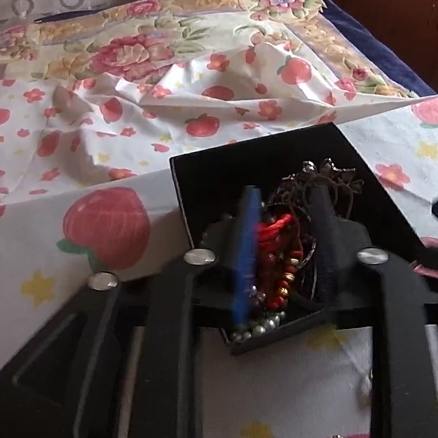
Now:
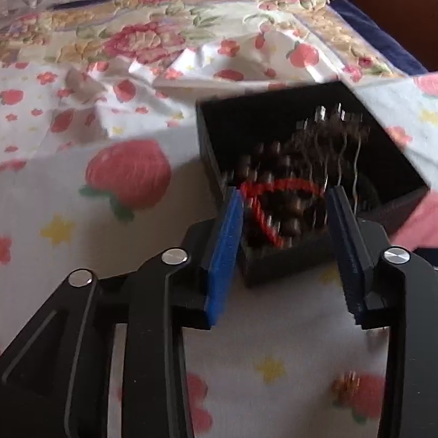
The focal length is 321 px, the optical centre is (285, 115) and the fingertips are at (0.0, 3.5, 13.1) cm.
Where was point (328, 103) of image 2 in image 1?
[316, 158]
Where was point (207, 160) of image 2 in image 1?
[183, 220]
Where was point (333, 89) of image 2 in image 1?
[322, 130]
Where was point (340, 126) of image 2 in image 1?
[330, 176]
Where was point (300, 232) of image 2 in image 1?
[287, 297]
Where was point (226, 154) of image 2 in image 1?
[209, 202]
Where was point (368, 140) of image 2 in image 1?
[362, 192]
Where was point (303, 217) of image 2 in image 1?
[292, 280]
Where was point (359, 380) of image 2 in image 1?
out of view
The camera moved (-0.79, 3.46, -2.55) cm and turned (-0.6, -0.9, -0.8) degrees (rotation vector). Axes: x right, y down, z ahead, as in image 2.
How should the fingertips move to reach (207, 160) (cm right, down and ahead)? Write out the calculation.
Same point in image 1: (183, 220)
Lens distortion: too large to triangulate
Depth ≈ 21.3 cm
Right of the camera = (x − centre x) × depth / focal length = (207 − 285) × 21.3 / 321 = -5.2 cm
Down from the camera = (y − centre y) × depth / focal length = (160 − 115) × 21.3 / 321 = 3.0 cm
Offset = (right, down, depth) − fingertips = (-5.2, 3.0, 21.3) − (0.0, 3.5, 13.1) = (-5.2, -0.5, 8.2) cm
Between the fingers? no
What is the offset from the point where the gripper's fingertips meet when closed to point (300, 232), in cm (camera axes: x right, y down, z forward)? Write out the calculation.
Same point in image 1: (287, 297)
Lens distortion: too large to triangulate
Depth ≈ 19.1 cm
Right of the camera ≈ 0.9 cm
Down from the camera ≈ 7.2 cm
Offset = (right, down, depth) − fingertips = (0.9, 7.2, 19.1) − (0.0, 3.5, 13.1) = (0.9, 3.7, 6.0) cm
Between the fingers? no
